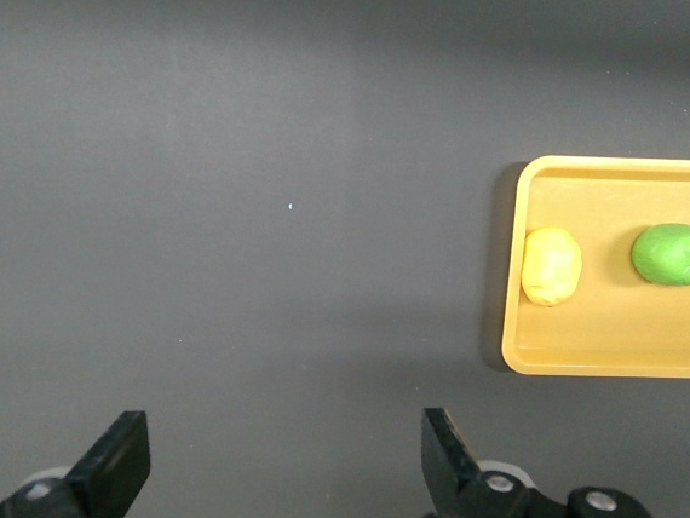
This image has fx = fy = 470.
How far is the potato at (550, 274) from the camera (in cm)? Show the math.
Actual size ≈ 9.4 cm
Edges: (547, 307), (556, 226)
Size in the image = sqrt((556 - 547)^2 + (307 - 226)^2) = 81 px
Distance = focal length * actual size / size in the image = 470 * 9.4 / 81 = 54.5 cm
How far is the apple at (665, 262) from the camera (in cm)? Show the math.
Actual size ≈ 6.9 cm
Edges: (665, 224), (665, 285)
Size in the image = 285 - 224 = 61 px
Distance = focal length * actual size / size in the image = 470 * 6.9 / 61 = 53.2 cm
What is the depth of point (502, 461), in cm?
61.6
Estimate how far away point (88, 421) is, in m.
0.61
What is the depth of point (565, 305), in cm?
57.9
